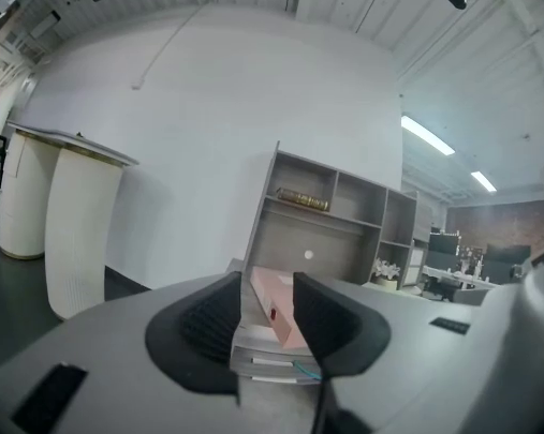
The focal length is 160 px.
[request] How far back from the lens is point [264, 55] (cm)? Leave out the unit.
[reply] 79.3
[request] Which is closest to the camera between point [372, 119] and point [140, 158]?
[reply] point [140, 158]
[request] What depth does the camera see point [240, 102] at (cm)? Leave out the unit.
[reply] 79.3
[request] distance from camera to point [354, 96] (cm)? Leave out the unit.
[reply] 86.5
[request] depth of point [219, 71]
Give it in cm. Leave out the unit.
[reply] 76.9
[request] From the camera, how far is point [289, 185] (cm)? Leave out the unit.
[reply] 82.4
[request] Distance from point [354, 96] to point [289, 185] (cm)? Leave out the unit.
[reply] 81.5
